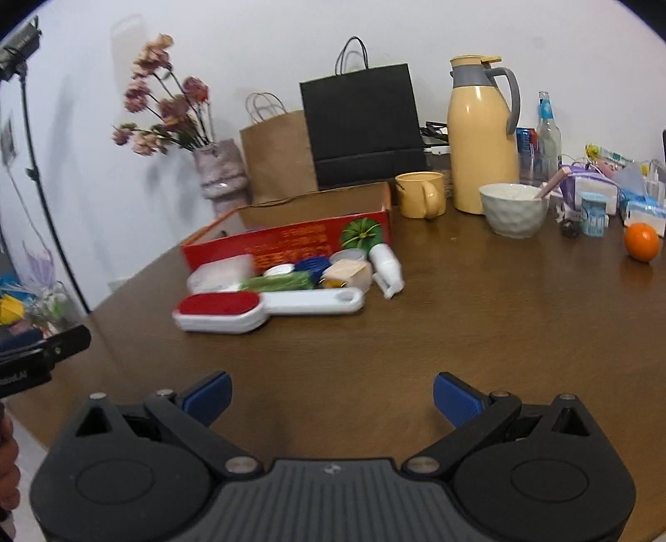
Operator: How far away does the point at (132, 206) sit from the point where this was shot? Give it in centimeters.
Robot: Approx. 96.8 centimeters
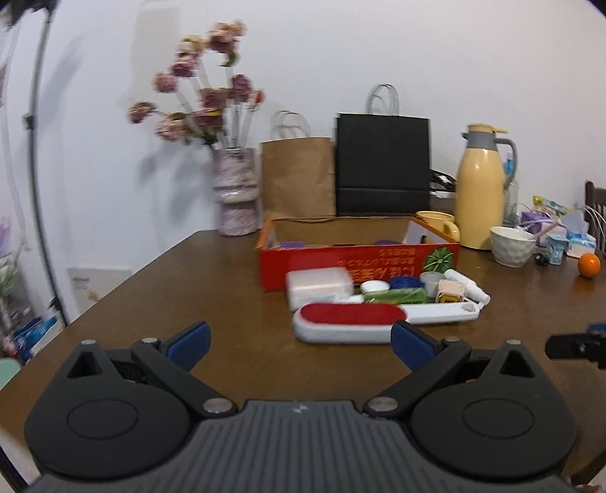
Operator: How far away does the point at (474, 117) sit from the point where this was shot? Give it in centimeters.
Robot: Approx. 71.3 centimeters
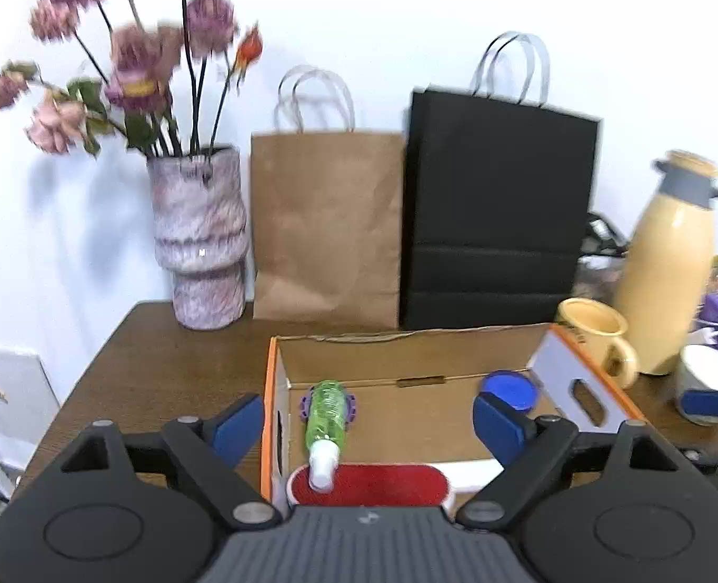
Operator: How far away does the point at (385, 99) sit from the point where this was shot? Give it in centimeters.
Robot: Approx. 50.4 centimeters
